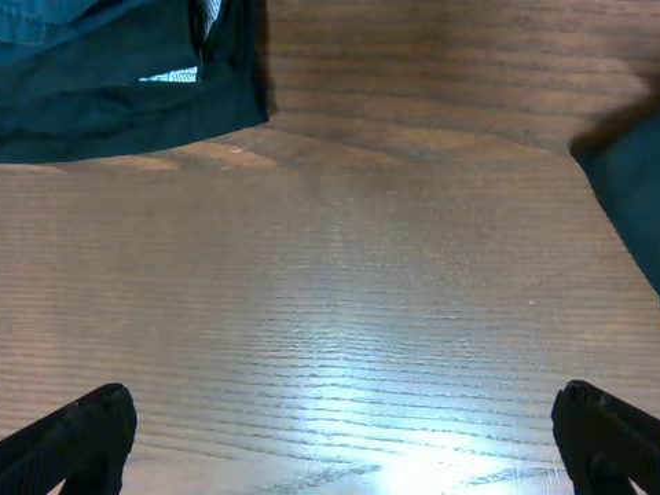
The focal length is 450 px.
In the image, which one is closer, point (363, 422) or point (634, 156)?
point (634, 156)

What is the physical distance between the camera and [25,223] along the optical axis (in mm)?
289

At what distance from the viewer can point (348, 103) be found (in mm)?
260

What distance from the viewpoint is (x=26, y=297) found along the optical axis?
0.291m

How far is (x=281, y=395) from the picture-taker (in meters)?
0.273

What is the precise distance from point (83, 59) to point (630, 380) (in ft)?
1.136

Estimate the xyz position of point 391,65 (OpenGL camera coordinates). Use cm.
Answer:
(3.6, 10.5, -25.6)

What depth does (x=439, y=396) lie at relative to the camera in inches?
10.27

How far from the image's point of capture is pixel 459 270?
256 mm

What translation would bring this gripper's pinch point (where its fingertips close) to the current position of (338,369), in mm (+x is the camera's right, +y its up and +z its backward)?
(3, -39, -172)

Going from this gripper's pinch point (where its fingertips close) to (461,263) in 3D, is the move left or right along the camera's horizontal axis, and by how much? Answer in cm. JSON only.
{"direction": "right", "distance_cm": 7.4}

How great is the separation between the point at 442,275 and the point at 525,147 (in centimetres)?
8.7

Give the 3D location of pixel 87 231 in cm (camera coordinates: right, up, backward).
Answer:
(-15.1, 1.0, -28.4)

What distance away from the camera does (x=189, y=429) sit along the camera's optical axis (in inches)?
11.05

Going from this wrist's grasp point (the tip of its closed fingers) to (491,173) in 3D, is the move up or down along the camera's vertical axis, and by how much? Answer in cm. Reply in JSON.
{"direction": "up", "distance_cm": 7.6}

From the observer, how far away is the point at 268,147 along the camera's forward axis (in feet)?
0.876

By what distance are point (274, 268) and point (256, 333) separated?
0.041m

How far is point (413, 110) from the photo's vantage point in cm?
25.6

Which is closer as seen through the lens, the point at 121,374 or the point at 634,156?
the point at 634,156

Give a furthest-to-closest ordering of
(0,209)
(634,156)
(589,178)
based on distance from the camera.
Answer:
(0,209) → (589,178) → (634,156)

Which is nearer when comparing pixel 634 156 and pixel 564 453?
pixel 564 453

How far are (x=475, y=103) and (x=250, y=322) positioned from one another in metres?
0.184

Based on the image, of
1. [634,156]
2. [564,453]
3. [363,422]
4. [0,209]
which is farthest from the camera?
[0,209]

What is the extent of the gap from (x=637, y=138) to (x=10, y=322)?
0.386m

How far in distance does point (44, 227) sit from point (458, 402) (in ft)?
0.910

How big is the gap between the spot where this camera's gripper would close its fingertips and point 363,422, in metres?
0.187

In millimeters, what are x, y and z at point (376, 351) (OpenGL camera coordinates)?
(28, -62, -264)
